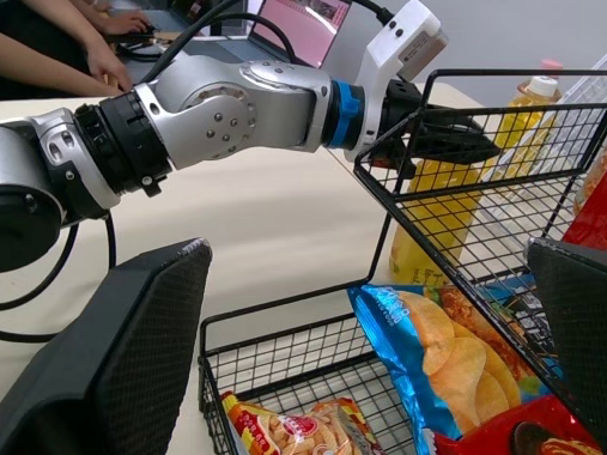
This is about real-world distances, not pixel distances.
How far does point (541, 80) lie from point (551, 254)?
1.644 feet

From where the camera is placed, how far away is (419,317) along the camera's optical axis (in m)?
0.285

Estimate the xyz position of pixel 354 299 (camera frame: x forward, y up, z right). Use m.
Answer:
(0.312, -0.048, 0.035)

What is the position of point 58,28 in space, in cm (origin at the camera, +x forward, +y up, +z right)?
(102.3, 43.2, -53.0)

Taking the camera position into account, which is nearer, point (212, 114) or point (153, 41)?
point (212, 114)

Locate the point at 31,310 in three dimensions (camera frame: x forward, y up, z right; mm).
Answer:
(357, -61, -199)

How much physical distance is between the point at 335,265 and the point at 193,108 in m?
0.215

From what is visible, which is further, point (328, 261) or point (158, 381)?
point (328, 261)

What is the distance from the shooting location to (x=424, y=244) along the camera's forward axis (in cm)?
19.2

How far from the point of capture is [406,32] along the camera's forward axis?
28.7 centimetres

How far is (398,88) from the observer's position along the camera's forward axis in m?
0.325

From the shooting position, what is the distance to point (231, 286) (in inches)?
15.73

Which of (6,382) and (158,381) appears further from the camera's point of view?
(6,382)

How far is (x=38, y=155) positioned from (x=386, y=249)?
30.7 cm

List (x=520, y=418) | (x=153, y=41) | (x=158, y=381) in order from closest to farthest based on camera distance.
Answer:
1. (x=158, y=381)
2. (x=520, y=418)
3. (x=153, y=41)

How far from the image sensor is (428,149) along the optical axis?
306 mm

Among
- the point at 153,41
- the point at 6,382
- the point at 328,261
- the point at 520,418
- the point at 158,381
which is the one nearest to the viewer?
the point at 158,381

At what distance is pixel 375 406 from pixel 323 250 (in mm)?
164

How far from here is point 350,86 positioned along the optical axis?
32.1cm

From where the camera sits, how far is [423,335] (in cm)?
27.9

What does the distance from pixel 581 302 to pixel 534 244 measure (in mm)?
23

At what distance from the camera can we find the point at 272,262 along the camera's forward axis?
16.95 inches

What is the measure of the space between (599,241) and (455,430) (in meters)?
0.128
